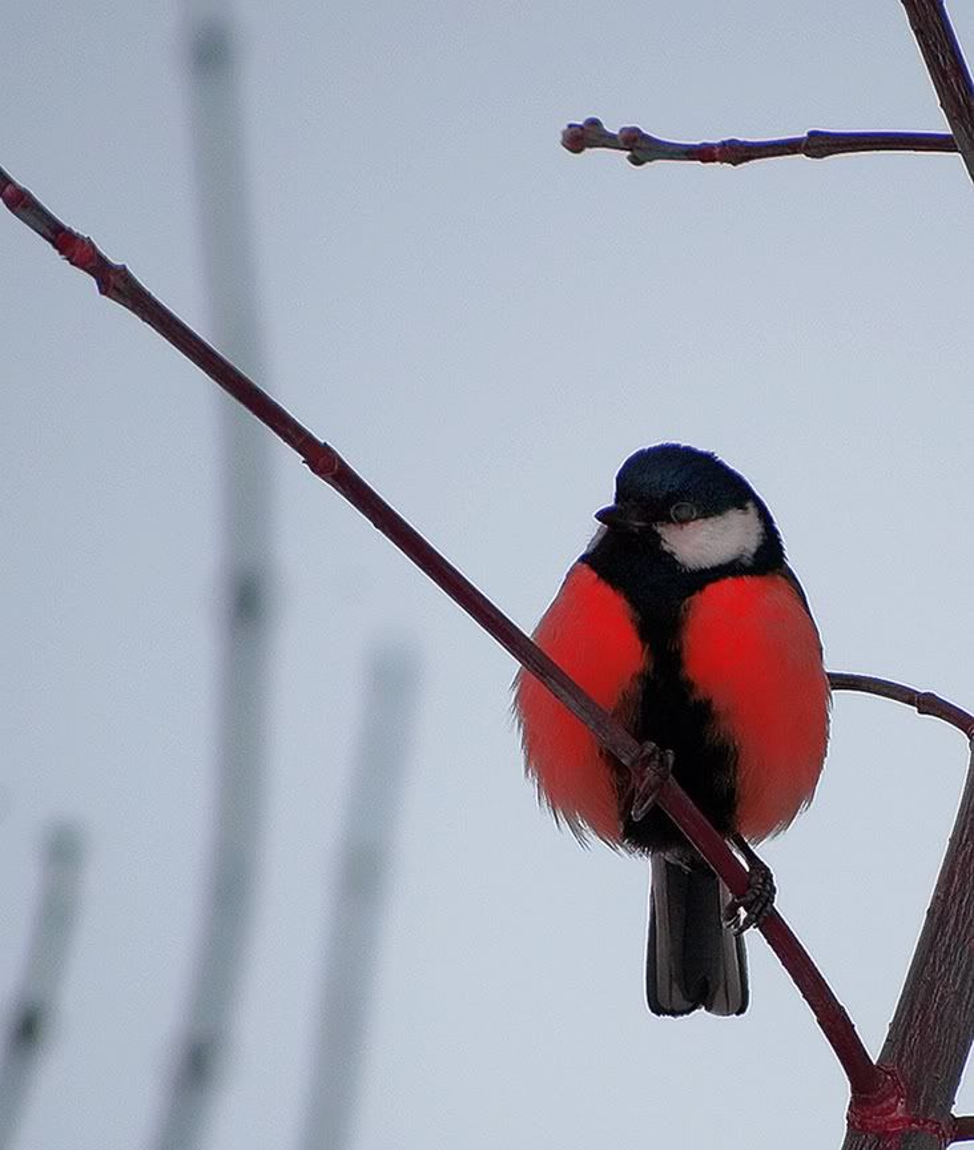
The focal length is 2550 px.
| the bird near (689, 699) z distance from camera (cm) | 61 |
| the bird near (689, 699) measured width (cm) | 8 |
